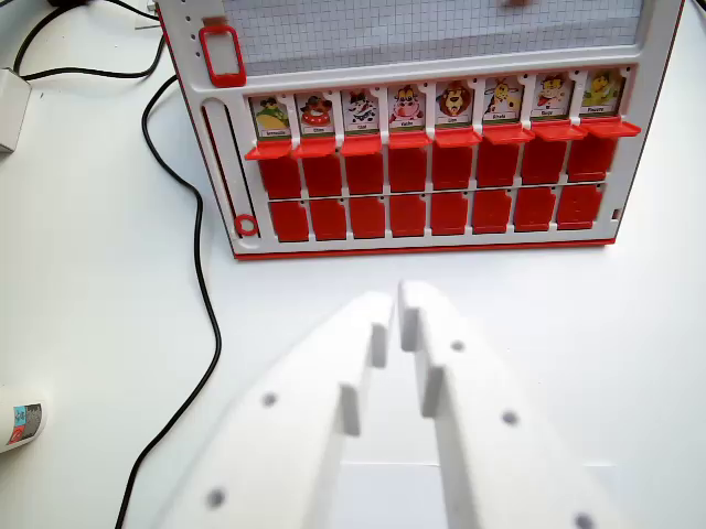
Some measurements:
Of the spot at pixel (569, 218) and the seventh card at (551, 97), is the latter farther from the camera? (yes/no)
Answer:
no
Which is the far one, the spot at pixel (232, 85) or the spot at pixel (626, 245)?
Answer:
the spot at pixel (626, 245)
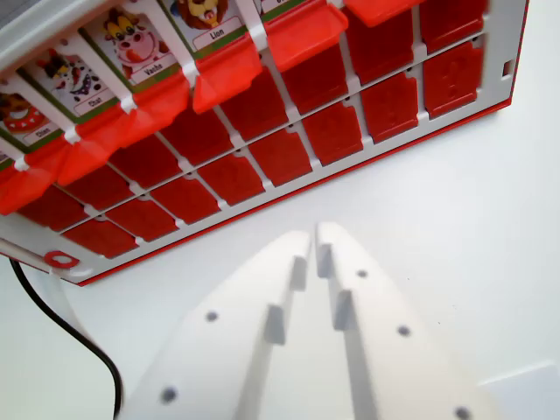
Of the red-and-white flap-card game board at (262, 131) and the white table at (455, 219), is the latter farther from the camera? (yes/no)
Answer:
yes
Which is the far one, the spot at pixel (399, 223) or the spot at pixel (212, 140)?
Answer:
the spot at pixel (399, 223)
